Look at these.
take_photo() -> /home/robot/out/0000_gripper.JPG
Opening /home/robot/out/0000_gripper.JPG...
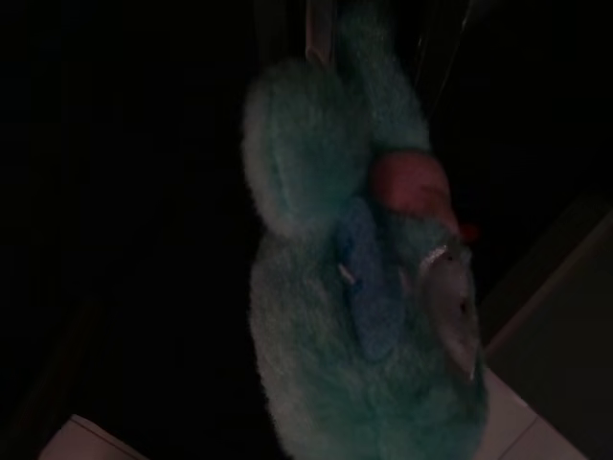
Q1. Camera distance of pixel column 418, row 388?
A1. approx. 2.7 inches

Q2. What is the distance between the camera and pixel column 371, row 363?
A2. approx. 2.7 inches

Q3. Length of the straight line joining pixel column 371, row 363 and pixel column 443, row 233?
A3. approx. 1.2 inches

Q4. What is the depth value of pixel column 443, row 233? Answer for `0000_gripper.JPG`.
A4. approx. 3.1 inches

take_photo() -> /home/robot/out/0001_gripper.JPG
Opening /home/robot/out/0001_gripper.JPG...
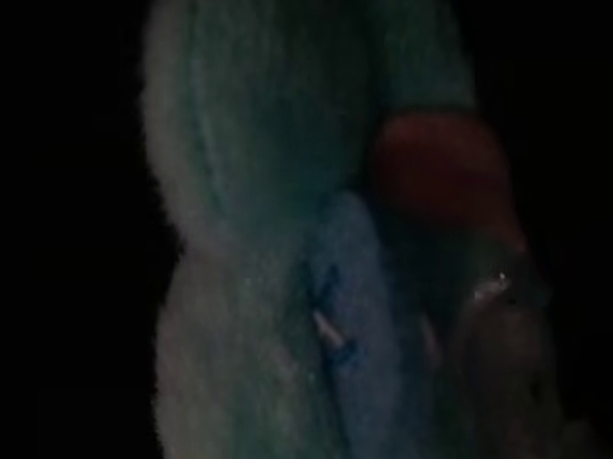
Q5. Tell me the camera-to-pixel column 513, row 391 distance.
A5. approx. 3.8 inches

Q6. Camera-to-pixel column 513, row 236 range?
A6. approx. 4.1 inches

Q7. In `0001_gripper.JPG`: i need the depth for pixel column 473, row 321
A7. approx. 3.7 inches

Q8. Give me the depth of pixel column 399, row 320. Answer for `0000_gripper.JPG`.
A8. approx. 2.7 inches

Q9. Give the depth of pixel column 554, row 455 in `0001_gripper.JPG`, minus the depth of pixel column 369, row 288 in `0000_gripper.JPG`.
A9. 1.5 inches

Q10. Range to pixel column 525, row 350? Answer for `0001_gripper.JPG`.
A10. approx. 3.9 inches

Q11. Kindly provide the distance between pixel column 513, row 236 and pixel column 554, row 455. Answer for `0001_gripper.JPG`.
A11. approx. 1.3 inches

